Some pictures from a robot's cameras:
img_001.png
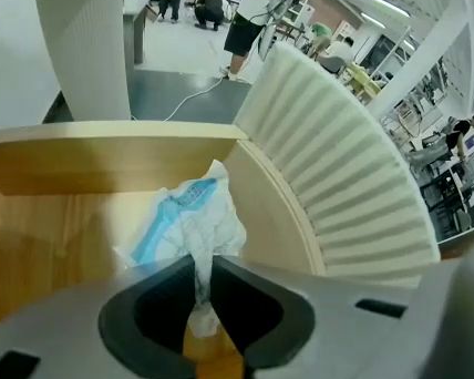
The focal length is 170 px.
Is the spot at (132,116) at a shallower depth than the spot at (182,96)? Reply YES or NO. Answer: YES
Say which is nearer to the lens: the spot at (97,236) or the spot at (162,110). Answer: the spot at (97,236)
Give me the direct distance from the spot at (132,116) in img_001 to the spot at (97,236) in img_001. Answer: 89.6cm
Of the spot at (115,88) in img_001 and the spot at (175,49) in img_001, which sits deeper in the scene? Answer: the spot at (175,49) in img_001
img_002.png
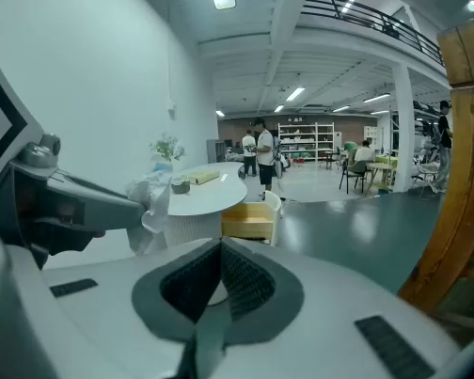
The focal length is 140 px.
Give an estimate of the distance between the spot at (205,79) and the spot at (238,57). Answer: 87.7cm
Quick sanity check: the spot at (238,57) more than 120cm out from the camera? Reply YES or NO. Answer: YES
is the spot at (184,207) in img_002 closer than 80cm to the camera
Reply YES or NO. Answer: YES
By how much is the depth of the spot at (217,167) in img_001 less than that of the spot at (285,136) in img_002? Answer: 510.2cm
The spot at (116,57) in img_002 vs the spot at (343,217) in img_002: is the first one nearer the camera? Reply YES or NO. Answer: YES
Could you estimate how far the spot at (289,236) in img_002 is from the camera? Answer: 146.6cm
